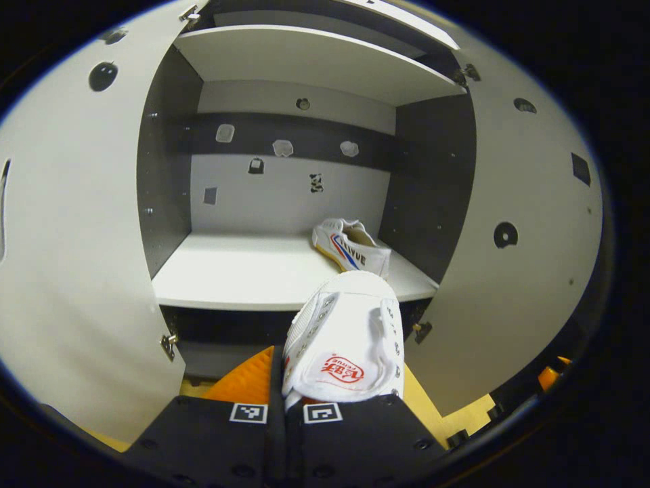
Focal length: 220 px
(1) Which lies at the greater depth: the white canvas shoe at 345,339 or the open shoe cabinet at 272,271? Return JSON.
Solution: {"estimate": "open shoe cabinet"}
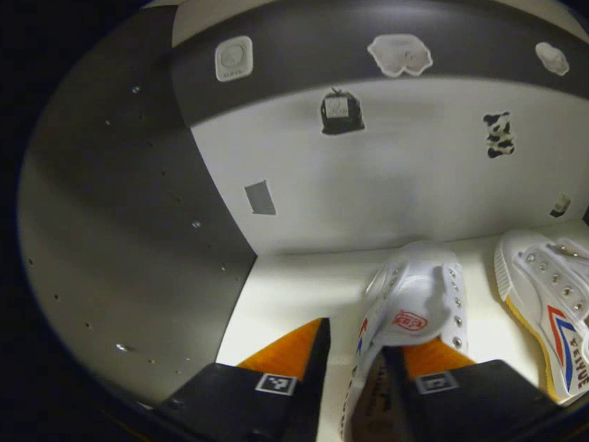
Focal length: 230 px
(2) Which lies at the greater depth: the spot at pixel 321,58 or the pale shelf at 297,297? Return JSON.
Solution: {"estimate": "pale shelf at 297,297"}
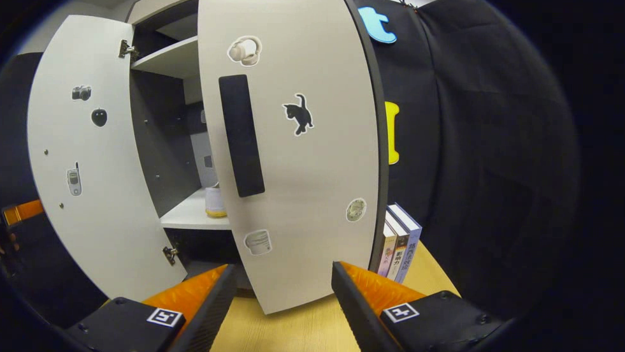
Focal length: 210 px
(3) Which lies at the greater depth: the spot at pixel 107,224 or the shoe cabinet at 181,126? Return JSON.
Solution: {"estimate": "shoe cabinet at 181,126"}
